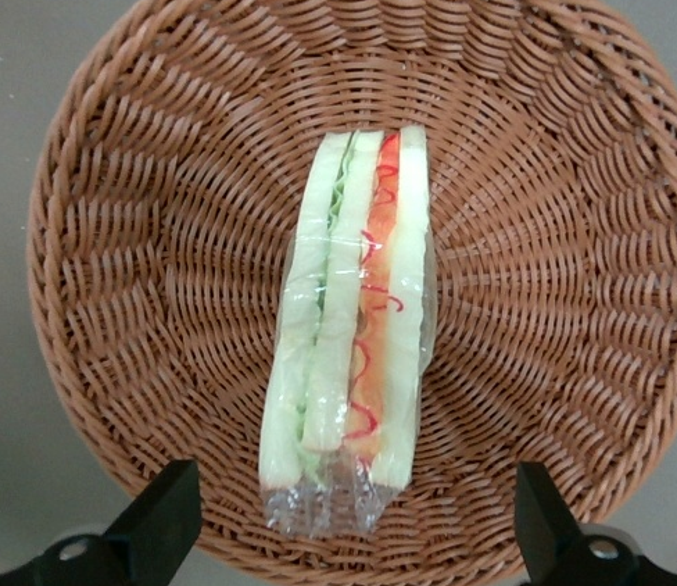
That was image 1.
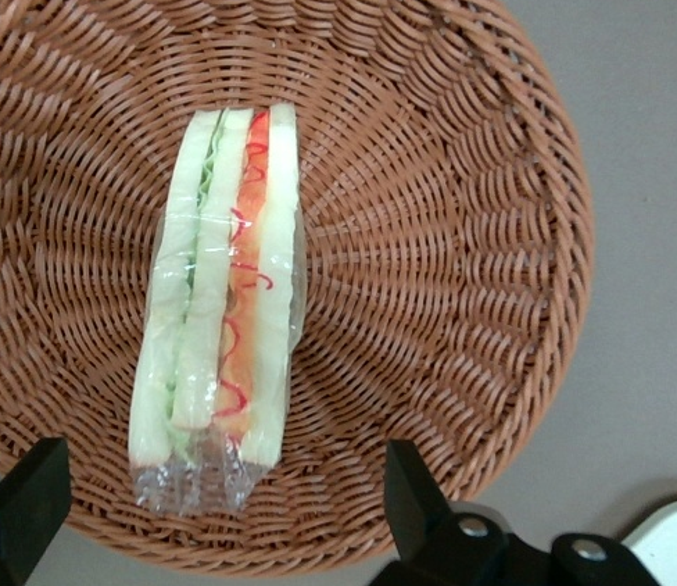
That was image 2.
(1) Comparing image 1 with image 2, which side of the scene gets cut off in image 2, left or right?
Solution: left
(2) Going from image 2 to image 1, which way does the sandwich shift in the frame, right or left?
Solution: right
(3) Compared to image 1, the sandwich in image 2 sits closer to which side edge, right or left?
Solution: left
